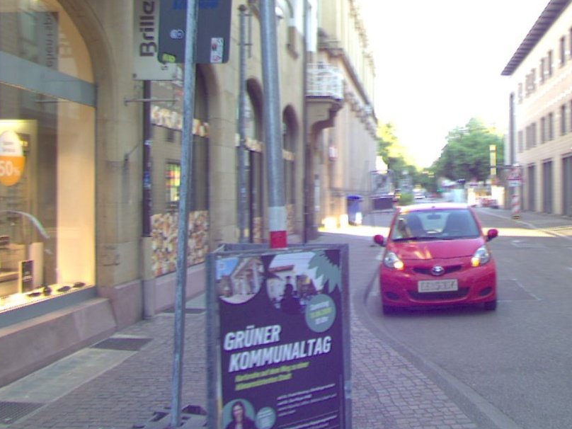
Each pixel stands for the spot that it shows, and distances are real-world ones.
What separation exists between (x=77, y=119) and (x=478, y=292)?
522 cm

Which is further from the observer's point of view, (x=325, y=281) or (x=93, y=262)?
(x=325, y=281)

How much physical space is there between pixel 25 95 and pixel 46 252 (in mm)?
1690

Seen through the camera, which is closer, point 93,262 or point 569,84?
point 93,262

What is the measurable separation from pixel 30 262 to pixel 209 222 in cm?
473

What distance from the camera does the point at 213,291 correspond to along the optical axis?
1098cm

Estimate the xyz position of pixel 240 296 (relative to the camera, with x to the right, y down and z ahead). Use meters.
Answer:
(-0.61, 1.11, 10.18)

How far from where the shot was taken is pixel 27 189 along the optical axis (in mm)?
8534

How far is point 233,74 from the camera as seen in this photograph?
497 inches

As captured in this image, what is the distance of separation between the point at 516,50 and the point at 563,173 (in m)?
15.7

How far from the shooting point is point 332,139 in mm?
29280

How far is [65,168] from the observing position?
8.08 m

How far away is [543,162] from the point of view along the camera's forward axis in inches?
1690

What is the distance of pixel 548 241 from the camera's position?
21.4 meters

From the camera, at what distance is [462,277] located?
8912 mm

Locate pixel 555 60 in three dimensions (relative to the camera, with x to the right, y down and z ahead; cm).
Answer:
(1555, -856, 3864)

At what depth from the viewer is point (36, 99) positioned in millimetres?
8235

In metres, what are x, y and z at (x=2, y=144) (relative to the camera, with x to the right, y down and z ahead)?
(-2.35, -0.57, 6.27)

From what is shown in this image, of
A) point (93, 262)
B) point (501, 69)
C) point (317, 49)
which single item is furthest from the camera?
point (501, 69)

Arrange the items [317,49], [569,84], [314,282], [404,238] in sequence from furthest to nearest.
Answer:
[569,84]
[317,49]
[314,282]
[404,238]

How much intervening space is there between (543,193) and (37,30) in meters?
39.7

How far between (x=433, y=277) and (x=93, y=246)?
4080 millimetres
